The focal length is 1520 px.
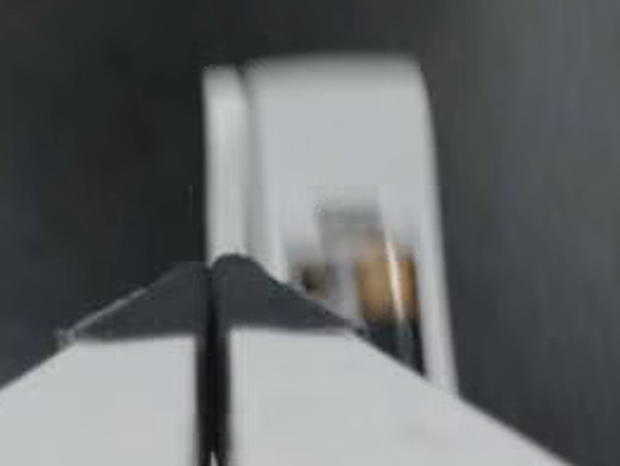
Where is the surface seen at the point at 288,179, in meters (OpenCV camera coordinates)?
(-0.005, -0.013, 0.368)

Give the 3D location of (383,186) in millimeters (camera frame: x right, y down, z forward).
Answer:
(18, -11, 368)

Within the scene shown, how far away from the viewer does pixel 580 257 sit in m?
0.389

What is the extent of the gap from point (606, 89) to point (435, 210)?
61 millimetres

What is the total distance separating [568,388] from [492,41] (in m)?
0.105

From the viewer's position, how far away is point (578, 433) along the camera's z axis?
0.363 m

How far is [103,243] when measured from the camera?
386 mm

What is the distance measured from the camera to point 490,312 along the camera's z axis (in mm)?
379

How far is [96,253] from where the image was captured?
38.5cm

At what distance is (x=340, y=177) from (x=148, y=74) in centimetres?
7.4

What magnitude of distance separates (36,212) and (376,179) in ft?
0.294

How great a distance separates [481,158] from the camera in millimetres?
403

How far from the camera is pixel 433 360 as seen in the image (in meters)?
0.344

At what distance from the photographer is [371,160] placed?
1.218ft

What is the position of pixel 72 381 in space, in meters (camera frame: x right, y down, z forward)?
(-0.014, 0.009, 0.090)

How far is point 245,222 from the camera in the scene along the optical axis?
39.0 cm

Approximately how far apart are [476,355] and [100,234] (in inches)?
3.92

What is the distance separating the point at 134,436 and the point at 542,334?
11.95 inches
